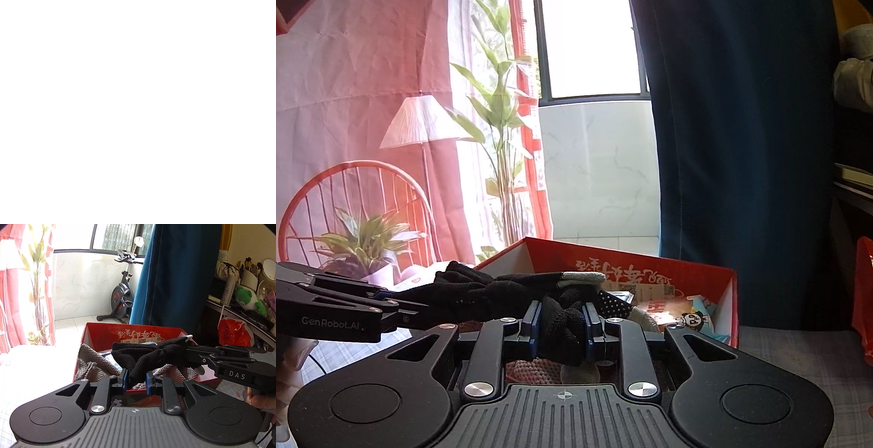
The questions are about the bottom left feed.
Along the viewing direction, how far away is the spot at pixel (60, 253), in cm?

121.9cm

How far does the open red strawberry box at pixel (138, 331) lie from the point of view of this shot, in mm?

381mm

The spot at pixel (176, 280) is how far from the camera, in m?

0.410m

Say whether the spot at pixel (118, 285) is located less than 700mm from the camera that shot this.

no

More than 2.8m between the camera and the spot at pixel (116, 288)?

no

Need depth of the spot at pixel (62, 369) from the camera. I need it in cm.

33.5cm

